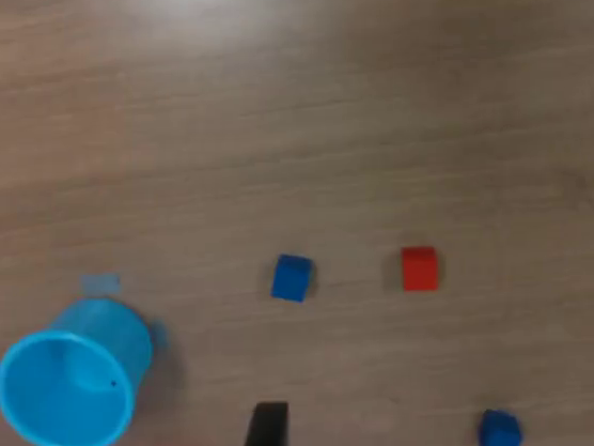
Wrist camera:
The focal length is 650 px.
Operator: Reading the objects left to right like words in a sentence, does the red cube at (419,259) come after or before the blue cube at (293,270)?
Robot: after
Operator: Does nudging the blue cube at (293,270) toward the left edge of the picture mean closing in on the red cube at (419,259) sideways?
Robot: no
